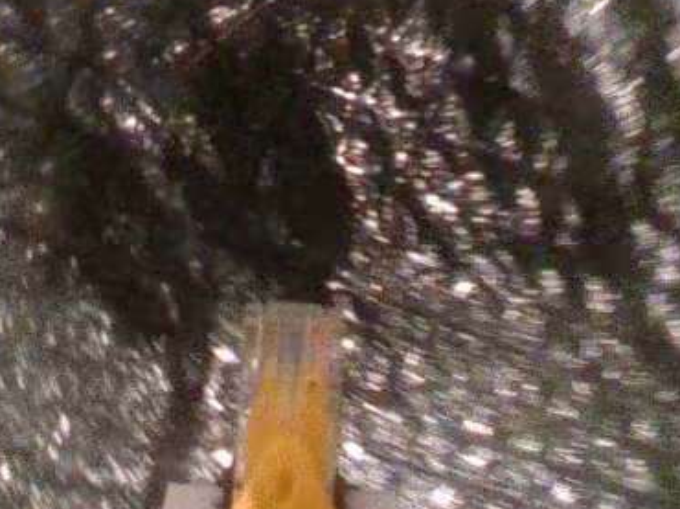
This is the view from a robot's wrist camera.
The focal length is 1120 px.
Q1. At what distance from the camera does the spot at column 6, row 339 appear? Use centimetres.
A1. Somewhere near 16.0 centimetres.

Q2. Tell me the distance from the camera to the spot at column 210, row 390. Use centimetres.
A2. Roughly 17.0 centimetres.

Q3. Which is farther out, the spot at column 638, row 495 or the spot at column 324, row 153?
A3. I think the spot at column 638, row 495.

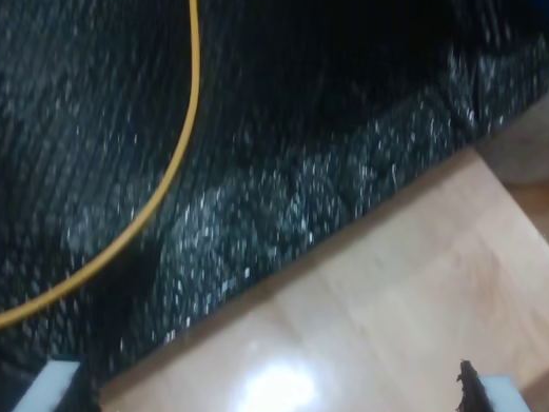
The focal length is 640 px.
Q4. At what distance from the camera does the spot at column 469, row 93 appear? Use centimetres.
A4. Somewhere near 51.2 centimetres.

Q5. Tell me the distance from the camera to the spot at column 79, row 126. Use centimetres.
A5. Roughly 46.9 centimetres.

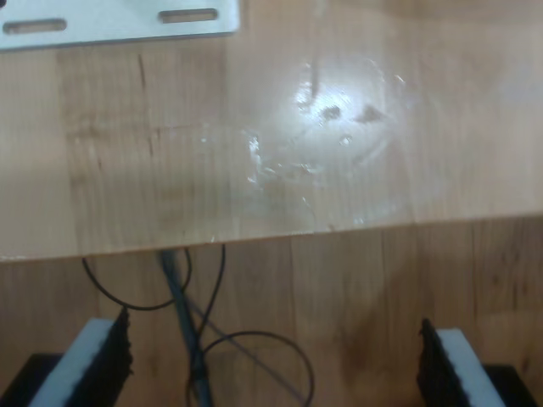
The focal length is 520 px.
Q6. At what distance from the camera does the spot at column 390, row 184 appear? Use centimetres.
A6. Somewhere near 31.2 centimetres.

Q7. Tell me the distance from the camera to the spot at column 257, row 43. Use centimetres.
A7. Roughly 29.1 centimetres.

